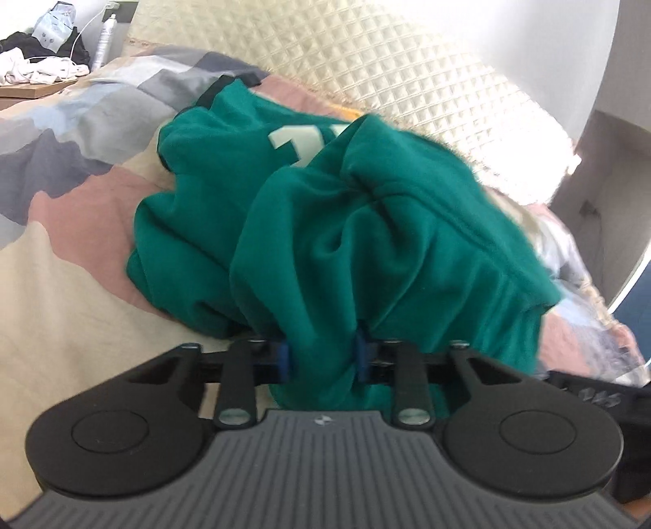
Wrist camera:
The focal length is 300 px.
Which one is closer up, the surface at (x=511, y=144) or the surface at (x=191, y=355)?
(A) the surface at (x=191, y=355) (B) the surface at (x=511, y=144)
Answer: A
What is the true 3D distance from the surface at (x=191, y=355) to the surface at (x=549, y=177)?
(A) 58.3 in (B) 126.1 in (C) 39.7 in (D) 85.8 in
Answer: A
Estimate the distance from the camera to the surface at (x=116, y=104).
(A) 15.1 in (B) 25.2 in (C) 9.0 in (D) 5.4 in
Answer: A
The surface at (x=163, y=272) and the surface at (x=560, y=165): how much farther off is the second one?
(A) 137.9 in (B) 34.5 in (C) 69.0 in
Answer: B
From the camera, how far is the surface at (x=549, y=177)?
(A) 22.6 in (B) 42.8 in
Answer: B
